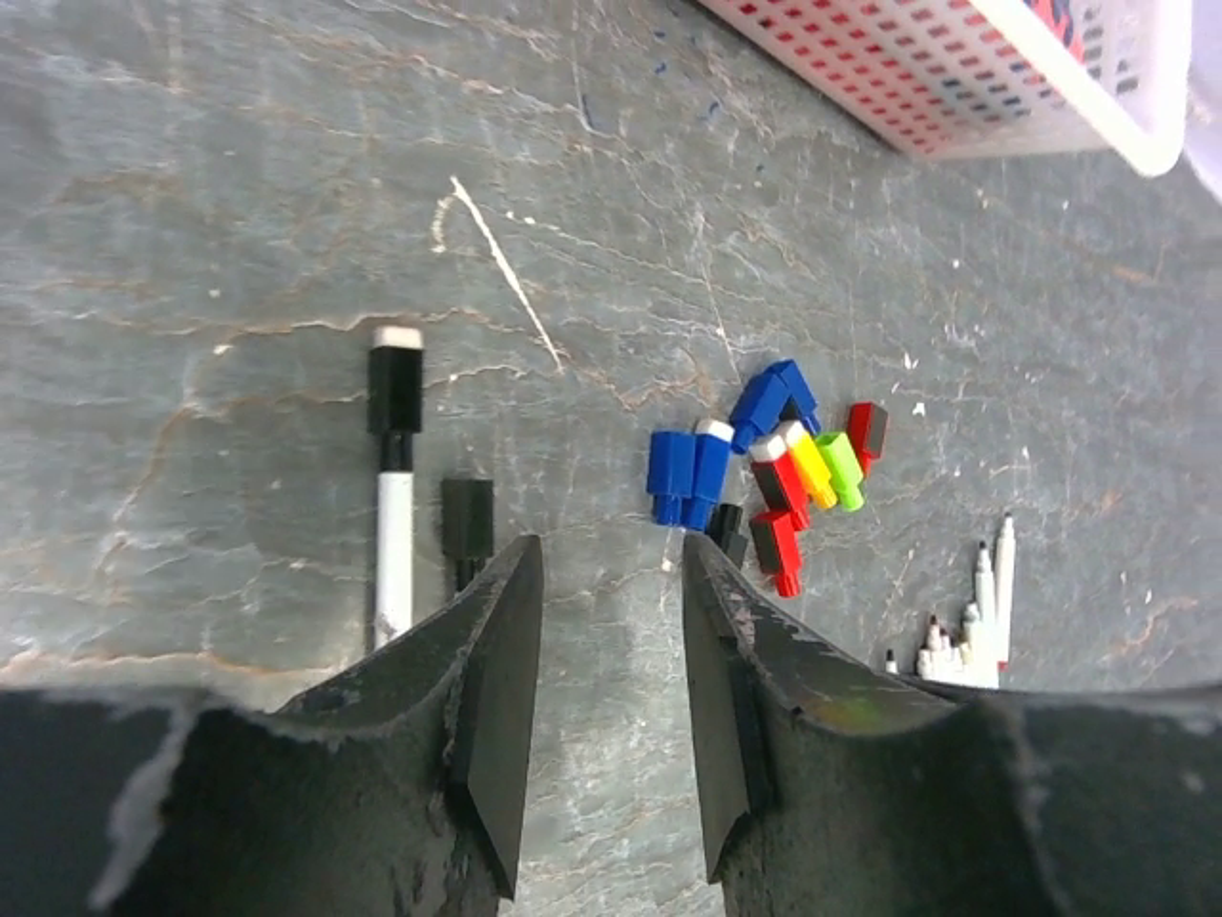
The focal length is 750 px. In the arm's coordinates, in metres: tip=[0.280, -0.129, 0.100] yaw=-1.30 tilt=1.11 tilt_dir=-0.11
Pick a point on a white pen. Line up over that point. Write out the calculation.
White pen: at (1007, 524)
Where the gripper would land: (440, 548)
Gap right in the picture ≈ 0.329 m
Gap up in the picture ≈ 0.006 m
Picture right, in the arm's axes = (cos(yaw), sin(yaw)) = (cos(-1.30), sin(-1.30)) = (0.267, -0.964)
Picture up, in the arm's axes = (-sin(yaw), cos(yaw)) = (0.964, 0.267)
Move = gap right * picture right + gap up * picture up = 0.329 * (0.267, -0.964) + 0.006 * (0.964, 0.267) = (0.094, -0.316) m
New position = tip + move = (0.280, -0.129) + (0.094, -0.316) = (0.374, -0.445) m
Distance to move = sqrt(0.094^2 + (-0.316)^2) = 0.330 m
Lined up before the move (within 0.02 m)? 0.330 >= 0.02, so no
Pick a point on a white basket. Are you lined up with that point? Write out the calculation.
White basket: at (951, 77)
Where the gripper would land: (440, 548)
Gap right in the picture ≈ 0.172 m
Gap up in the picture ≈ 0.174 m
Picture right, in the arm's axes = (cos(yaw), sin(yaw)) = (cos(-1.30), sin(-1.30)) = (0.267, -0.964)
Picture up, in the arm's axes = (-sin(yaw), cos(yaw)) = (0.964, 0.267)
Move = gap right * picture right + gap up * picture up = 0.172 * (0.267, -0.964) + 0.174 * (0.964, 0.267) = (0.214, -0.119) m
New position = tip + move = (0.280, -0.129) + (0.214, -0.119) = (0.494, -0.248) m
Distance to move = sqrt(0.214^2 + (-0.119)^2) = 0.245 m
Lined up (within 0.02 m)? 0.245 >= 0.02, so no
